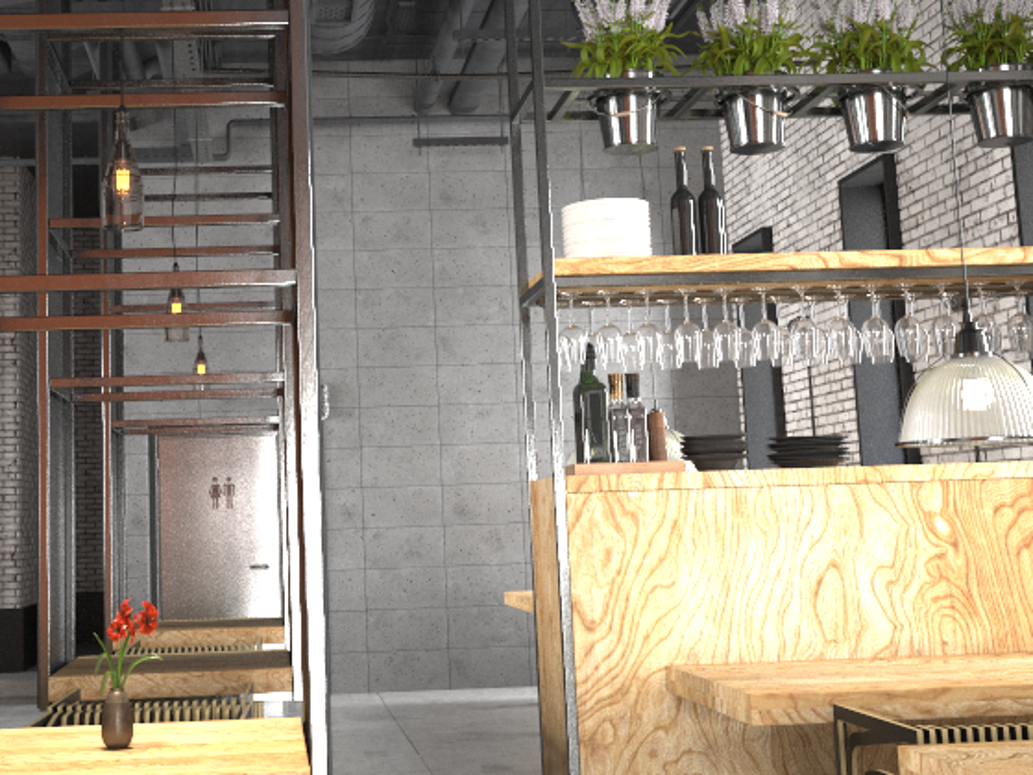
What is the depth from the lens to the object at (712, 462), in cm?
619.7
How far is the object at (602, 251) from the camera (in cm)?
630.3
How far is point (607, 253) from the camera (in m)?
6.279
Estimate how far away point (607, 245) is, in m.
6.286
